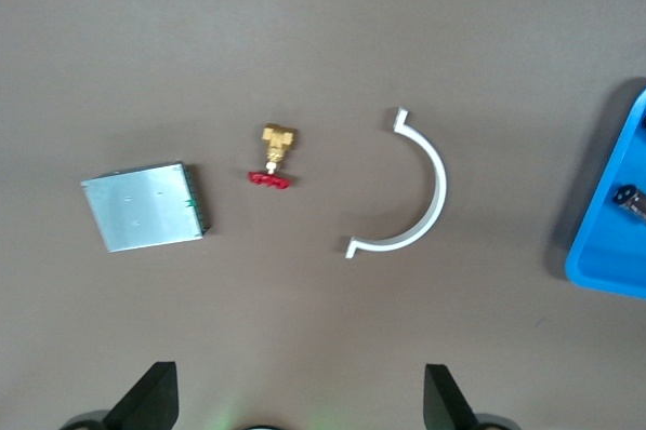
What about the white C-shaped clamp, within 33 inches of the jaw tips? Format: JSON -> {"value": true}
